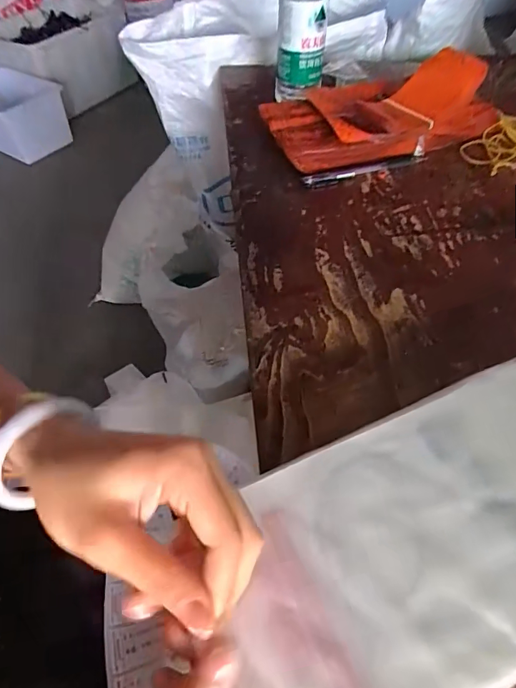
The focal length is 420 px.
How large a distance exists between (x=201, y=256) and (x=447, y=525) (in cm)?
85.3

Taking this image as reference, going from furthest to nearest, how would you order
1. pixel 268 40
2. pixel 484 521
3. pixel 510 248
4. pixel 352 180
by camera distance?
pixel 268 40 → pixel 352 180 → pixel 510 248 → pixel 484 521

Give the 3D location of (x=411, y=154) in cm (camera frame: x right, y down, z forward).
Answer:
(18.5, -22.8, 50.9)

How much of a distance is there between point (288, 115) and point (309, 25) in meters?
0.105

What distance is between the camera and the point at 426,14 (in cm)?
71.5

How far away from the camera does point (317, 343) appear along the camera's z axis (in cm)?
34.3

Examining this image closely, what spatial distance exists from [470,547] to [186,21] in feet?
2.922

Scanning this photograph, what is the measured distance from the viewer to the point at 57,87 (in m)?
2.092

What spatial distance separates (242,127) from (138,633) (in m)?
0.577

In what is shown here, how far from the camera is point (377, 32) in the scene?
2.442ft

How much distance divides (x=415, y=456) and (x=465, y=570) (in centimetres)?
6.4

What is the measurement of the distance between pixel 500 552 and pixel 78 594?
0.329 m

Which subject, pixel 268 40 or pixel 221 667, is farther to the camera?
pixel 268 40

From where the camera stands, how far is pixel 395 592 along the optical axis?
0.707 feet

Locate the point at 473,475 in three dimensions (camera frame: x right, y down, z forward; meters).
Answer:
(0.130, 0.079, 0.255)

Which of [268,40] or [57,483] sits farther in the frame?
[268,40]

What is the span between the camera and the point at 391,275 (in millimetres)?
388

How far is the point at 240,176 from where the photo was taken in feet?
1.567

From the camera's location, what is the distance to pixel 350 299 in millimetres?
373

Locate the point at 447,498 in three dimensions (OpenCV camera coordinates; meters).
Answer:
(0.110, 0.090, 0.245)

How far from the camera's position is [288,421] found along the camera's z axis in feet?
0.994

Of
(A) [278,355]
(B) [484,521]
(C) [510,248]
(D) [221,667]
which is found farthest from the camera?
(C) [510,248]
